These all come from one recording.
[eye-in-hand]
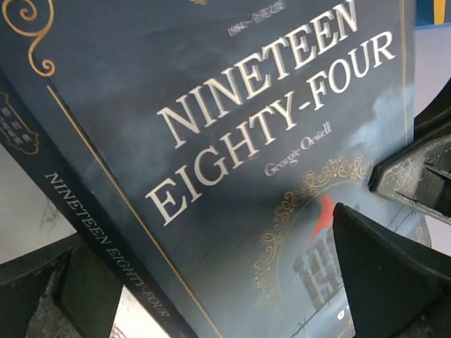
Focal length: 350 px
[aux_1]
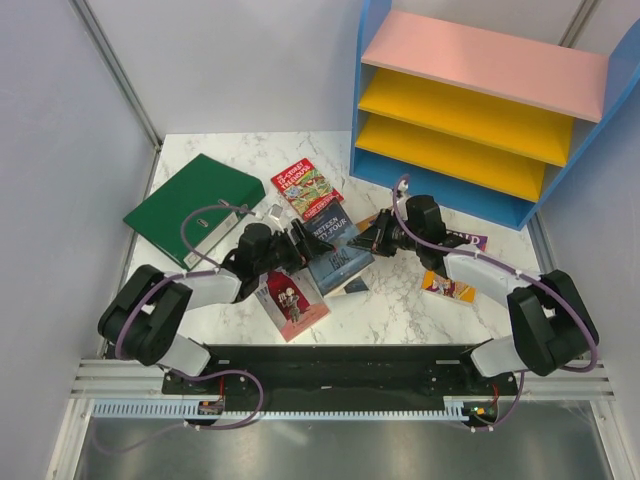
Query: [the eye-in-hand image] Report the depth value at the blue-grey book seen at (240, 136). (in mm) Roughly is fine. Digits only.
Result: 112
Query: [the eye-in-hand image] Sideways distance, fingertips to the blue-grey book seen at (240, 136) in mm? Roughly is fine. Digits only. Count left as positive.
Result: -3
